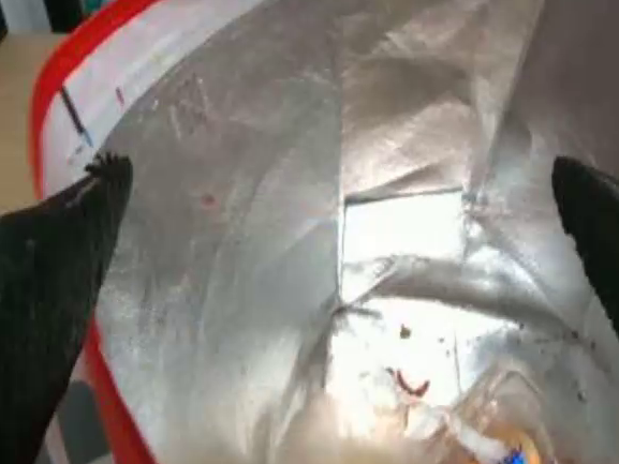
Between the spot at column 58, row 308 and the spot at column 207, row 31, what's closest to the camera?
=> spot at column 58, row 308
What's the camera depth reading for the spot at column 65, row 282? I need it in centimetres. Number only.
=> 9.6
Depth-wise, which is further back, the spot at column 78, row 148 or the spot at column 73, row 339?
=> spot at column 78, row 148
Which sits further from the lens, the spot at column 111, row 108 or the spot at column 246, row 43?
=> spot at column 246, row 43
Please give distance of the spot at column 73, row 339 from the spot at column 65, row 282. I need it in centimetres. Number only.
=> 0.9
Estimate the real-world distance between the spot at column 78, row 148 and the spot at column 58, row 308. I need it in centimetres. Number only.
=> 9.4
